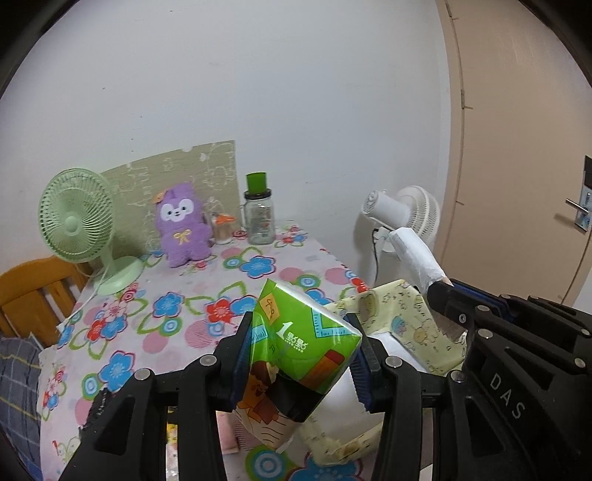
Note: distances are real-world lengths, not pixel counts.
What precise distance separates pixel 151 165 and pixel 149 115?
0.150 metres

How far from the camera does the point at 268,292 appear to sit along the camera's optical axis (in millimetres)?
107

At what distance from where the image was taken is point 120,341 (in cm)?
31.0

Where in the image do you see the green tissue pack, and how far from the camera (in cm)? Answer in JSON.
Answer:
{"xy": [300, 344], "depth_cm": 9.0}

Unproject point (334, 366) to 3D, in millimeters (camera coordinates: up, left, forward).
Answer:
(-43, -14, 83)

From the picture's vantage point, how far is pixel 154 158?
1.644ft

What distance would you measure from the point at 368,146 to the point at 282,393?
34.40 inches

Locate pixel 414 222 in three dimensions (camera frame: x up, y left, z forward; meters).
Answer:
(0.123, -0.392, 0.692)

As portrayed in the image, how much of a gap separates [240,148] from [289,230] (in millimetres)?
290

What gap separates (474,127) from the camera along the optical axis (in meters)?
0.700

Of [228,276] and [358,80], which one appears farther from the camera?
[358,80]

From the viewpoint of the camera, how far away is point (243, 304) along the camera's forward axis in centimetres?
40.8

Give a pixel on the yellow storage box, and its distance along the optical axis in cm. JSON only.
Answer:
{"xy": [411, 318], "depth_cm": 27.5}

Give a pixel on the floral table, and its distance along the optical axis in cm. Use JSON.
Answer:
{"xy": [178, 333], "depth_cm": 34.2}

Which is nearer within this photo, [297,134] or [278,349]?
[278,349]

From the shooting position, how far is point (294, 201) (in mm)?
751

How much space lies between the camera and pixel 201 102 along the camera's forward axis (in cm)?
48.1

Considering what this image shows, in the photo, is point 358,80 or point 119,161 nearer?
point 119,161

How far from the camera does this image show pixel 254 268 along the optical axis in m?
0.513

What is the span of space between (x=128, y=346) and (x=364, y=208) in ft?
2.571
